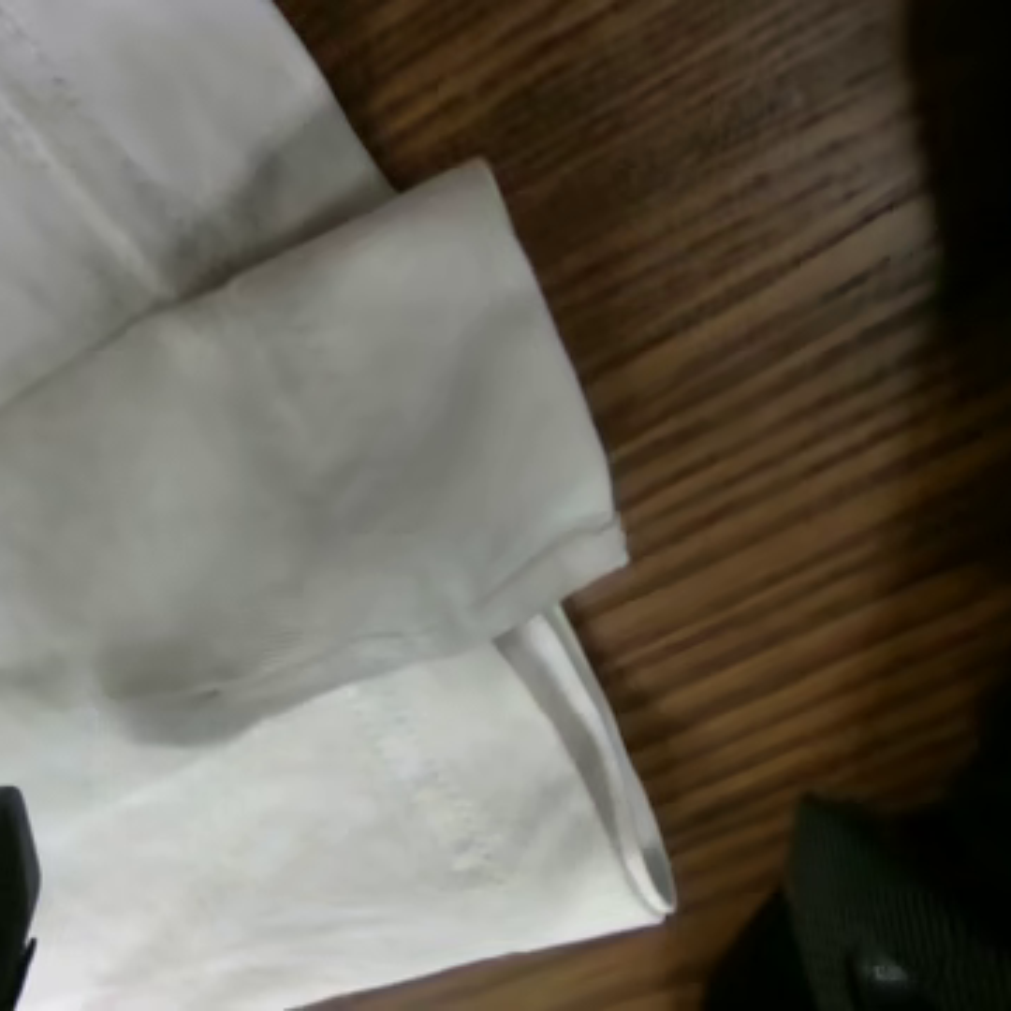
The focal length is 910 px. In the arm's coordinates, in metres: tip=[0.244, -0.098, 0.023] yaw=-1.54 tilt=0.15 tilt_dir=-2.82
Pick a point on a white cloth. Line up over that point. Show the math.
White cloth: at (144, 574)
Going straight down, the gripper lands at: (422, 620)
Gap right in the picture ≈ -0.032 m
Gap up in the picture ≈ 0.017 m
Picture right, in the arm's axes = (cos(yaw), sin(yaw)) = (cos(-1.54), sin(-1.54)) = (0.031, -1.000)
Picture up, in the arm's axes = (-sin(yaw), cos(yaw)) = (1.000, 0.031)
Move = gap right × picture right + gap up × picture up = -0.032 × (0.031, -1.000) + 0.017 × (1.000, 0.031) = (0.016, 0.033) m
Goal = tip + move = (0.244, -0.098) + (0.016, 0.033) = (0.260, -0.065) m
Length of the move = √(0.016² + 0.033²) = 0.037 m
Lined up already (within 0.02 m)? 0.037 ≥ 0.02, so no
